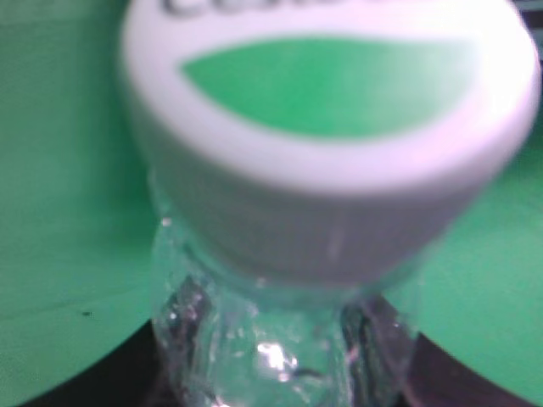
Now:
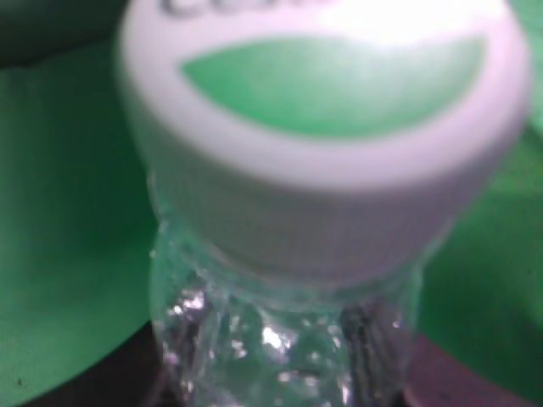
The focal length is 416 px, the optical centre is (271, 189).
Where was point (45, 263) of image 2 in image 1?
[132, 189]
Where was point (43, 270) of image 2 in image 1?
[129, 196]
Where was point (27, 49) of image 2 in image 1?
out of view
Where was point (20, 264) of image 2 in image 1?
[106, 184]
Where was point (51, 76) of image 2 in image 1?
out of view
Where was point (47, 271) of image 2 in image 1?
[133, 198]
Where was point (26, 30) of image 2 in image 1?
out of view
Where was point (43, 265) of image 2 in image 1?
[130, 191]
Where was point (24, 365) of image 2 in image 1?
[96, 293]
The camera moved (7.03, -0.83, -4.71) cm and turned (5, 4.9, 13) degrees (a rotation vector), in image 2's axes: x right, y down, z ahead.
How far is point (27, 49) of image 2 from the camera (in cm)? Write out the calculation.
Same point in image 1: out of view, so can't triangulate
Estimated depth ≈ 54.1 cm
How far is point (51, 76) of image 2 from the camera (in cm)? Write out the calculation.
Same point in image 1: out of view, so can't triangulate
Estimated depth ≈ 56.1 cm
